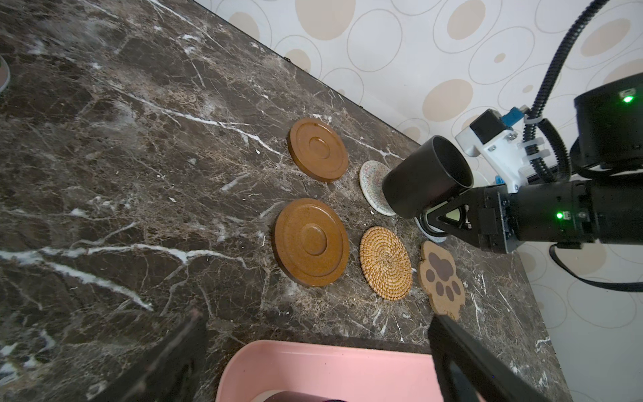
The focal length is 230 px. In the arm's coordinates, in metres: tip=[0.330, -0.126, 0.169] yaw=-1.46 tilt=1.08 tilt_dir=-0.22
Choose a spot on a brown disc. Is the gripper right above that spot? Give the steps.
Brown disc: at (315, 145)
Going straight down, the gripper lands at: (229, 338)
Offset right in the image ~ 0.088 m
Offset up in the image ~ 0.254 m
Image right, in the arm's axes = (cos(yaw), sin(yaw)) = (cos(-1.46), sin(-1.46)) = (0.111, -0.994)
Image up, in the arm's axes = (-sin(yaw), cos(yaw)) = (0.994, 0.111)
Move = offset right * image right + offset up * image up = 0.088 * (0.111, -0.994) + 0.254 * (0.994, 0.111) = (0.262, -0.059) m
Goal = tip + move = (0.330, -0.126) + (0.262, -0.059) = (0.592, -0.185) m
Distance to move = sqrt(0.262**2 + (-0.059)**2) = 0.269 m
Lined up (within 0.02 m)? 0.269 >= 0.02, so no
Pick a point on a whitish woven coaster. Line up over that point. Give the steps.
Whitish woven coaster: at (385, 260)
Going straight down, the gripper lands at: (229, 338)
Offset right in the image ~ 0.215 m
Offset up in the image ~ 0.096 m
Image right, in the arm's axes = (cos(yaw), sin(yaw)) = (cos(-1.46), sin(-1.46)) = (0.111, -0.994)
Image up, in the arm's axes = (-sin(yaw), cos(yaw)) = (0.994, 0.111)
Move = offset right * image right + offset up * image up = 0.215 * (0.111, -0.994) + 0.096 * (0.994, 0.111) = (0.119, -0.203) m
Goal = tip + move = (0.330, -0.126) + (0.119, -0.203) = (0.449, -0.329) m
Distance to move = sqrt(0.119**2 + (-0.203)**2) = 0.235 m
Lined up before the move (within 0.02 m)? 0.235 >= 0.02, so no
